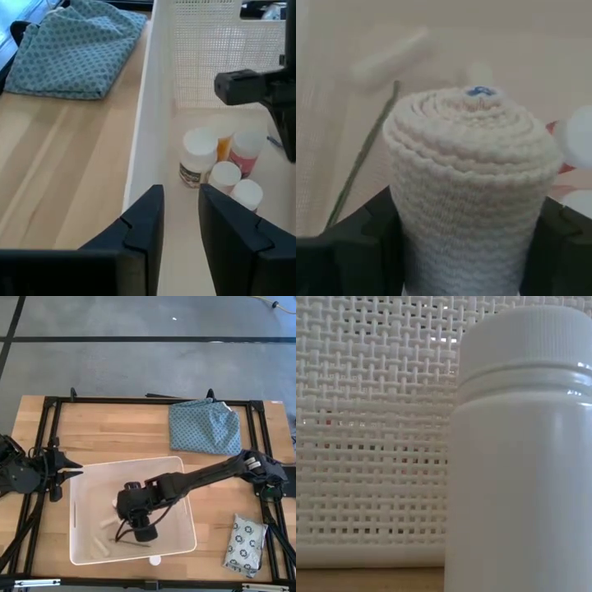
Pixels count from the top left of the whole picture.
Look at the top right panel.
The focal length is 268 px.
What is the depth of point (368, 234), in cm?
6.1
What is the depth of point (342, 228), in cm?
6.5
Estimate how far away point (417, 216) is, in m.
0.067
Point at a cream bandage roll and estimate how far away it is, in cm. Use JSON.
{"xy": [470, 165], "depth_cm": 5.9}
